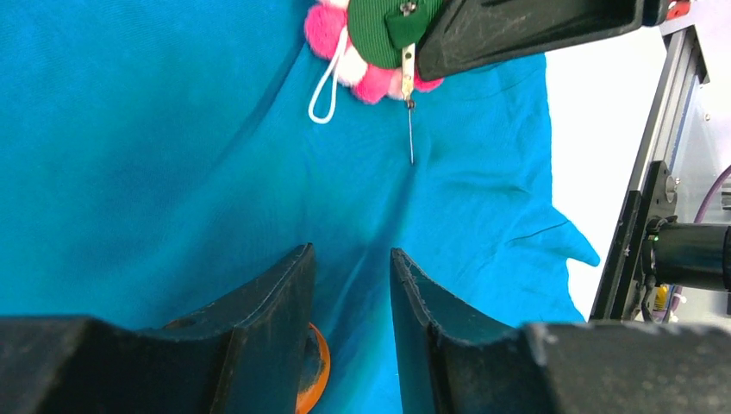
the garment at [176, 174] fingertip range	6.9 centimetres
